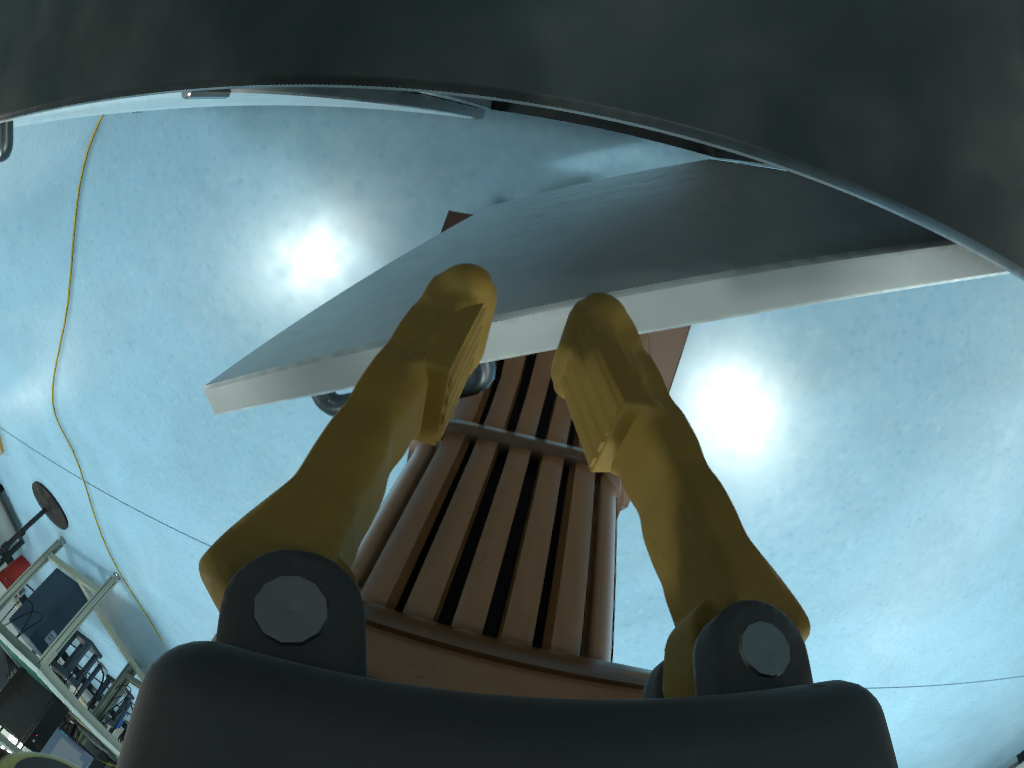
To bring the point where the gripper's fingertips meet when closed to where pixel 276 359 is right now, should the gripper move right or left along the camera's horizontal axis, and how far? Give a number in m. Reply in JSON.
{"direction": "left", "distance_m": 0.120}

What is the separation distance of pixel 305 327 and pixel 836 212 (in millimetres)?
305

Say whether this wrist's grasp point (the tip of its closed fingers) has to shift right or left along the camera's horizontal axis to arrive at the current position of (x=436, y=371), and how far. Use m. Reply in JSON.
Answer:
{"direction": "left", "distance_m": 0.018}

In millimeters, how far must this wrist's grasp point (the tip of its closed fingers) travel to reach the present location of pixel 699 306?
76

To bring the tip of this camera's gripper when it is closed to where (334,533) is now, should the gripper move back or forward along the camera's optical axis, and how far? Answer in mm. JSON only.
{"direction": "back", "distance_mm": 69}

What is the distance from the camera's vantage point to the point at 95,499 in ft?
5.723

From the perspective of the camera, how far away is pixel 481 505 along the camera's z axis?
1.651 ft

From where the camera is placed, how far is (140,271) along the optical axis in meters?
1.154

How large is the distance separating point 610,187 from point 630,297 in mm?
485

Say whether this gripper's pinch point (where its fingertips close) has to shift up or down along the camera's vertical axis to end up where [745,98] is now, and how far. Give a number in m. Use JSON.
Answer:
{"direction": "up", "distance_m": 0.065}

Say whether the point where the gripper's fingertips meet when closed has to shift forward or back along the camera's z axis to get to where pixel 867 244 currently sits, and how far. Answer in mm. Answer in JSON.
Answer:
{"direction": "forward", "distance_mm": 23}

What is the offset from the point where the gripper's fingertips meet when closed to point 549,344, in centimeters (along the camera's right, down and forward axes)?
(1.1, 0.0, 5.7)

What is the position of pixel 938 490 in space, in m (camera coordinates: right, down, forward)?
(1.149, 0.287, 1.021)

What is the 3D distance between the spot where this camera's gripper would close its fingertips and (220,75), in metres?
0.141

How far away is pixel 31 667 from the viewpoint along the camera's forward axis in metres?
1.362

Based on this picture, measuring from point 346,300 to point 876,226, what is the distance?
315mm

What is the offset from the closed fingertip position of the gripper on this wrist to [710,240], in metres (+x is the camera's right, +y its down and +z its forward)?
(0.088, -0.051, 0.082)

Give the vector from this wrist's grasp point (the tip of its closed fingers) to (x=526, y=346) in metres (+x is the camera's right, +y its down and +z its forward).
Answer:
(0.002, 0.001, 0.059)

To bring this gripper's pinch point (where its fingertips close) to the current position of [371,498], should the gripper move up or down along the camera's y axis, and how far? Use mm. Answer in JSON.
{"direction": "down", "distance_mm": 34}

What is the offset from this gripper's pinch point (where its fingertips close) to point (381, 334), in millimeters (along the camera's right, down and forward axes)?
(-60, -6, 81)
